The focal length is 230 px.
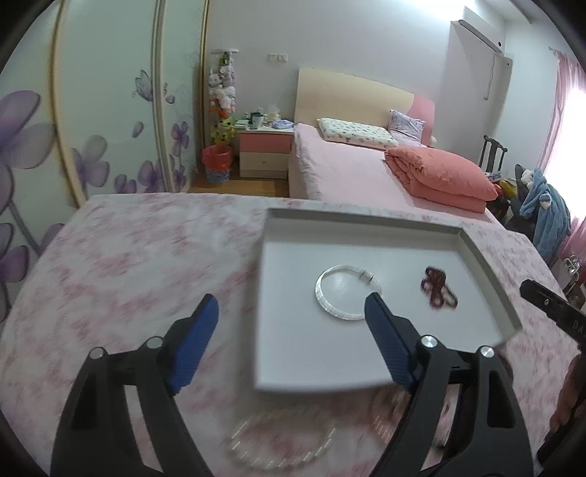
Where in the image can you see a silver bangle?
(346,294)

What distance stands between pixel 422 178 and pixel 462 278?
96.8 cm

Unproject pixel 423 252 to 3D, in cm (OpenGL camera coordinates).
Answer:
(19.8, -2.0, -29.7)

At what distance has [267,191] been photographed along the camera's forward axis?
1823mm

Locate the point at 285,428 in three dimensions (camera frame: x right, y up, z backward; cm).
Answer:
(-0.5, -14.4, -12.7)

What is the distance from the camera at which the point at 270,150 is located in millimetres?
1801

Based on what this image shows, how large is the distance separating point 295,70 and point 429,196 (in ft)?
5.198

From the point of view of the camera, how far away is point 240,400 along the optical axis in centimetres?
14.1

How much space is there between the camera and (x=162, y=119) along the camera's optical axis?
108.8 cm

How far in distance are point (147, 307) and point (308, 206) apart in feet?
0.881

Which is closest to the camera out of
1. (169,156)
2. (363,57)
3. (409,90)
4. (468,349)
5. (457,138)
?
(468,349)

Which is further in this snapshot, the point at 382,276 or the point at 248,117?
the point at 248,117

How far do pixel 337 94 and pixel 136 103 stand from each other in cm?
167.2

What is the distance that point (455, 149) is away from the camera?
2099 mm

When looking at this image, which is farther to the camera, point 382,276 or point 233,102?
point 233,102

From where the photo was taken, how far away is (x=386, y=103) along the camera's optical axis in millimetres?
1768

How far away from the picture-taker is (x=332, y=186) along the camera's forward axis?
1079 mm

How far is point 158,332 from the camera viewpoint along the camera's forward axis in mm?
172
